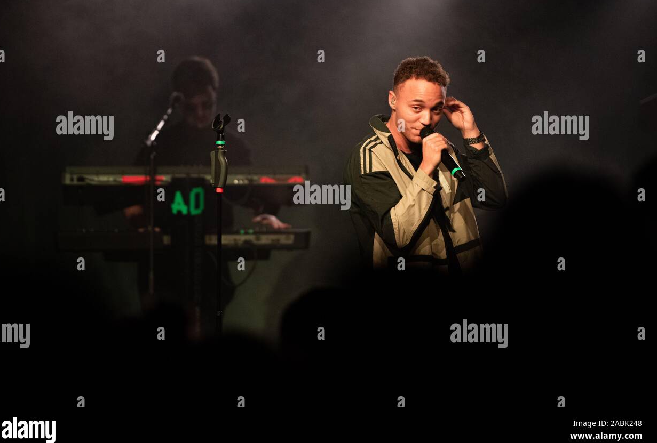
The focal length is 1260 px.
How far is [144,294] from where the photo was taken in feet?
22.8

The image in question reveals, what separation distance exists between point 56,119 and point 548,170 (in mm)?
2758

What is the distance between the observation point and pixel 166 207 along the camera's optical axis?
6796 mm

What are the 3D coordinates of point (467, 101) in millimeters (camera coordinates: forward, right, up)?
(6984, 769, 666)

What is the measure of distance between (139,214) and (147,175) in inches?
8.7

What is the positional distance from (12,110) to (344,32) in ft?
6.22

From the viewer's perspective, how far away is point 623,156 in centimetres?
709

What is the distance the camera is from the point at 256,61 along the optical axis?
23.0ft

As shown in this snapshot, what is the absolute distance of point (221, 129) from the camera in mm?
6204

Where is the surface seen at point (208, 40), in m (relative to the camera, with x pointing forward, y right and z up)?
(6.98, -0.67, 1.00)

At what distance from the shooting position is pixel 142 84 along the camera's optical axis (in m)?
6.98

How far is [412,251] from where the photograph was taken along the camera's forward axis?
6.74m

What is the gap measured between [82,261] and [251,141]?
1.15 meters

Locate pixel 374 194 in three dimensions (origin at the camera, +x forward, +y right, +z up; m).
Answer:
(6.68, 0.25, 0.14)

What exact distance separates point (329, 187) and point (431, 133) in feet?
2.34

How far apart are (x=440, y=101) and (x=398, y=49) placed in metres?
0.51

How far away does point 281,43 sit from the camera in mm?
7009

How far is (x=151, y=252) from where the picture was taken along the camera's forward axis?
674cm
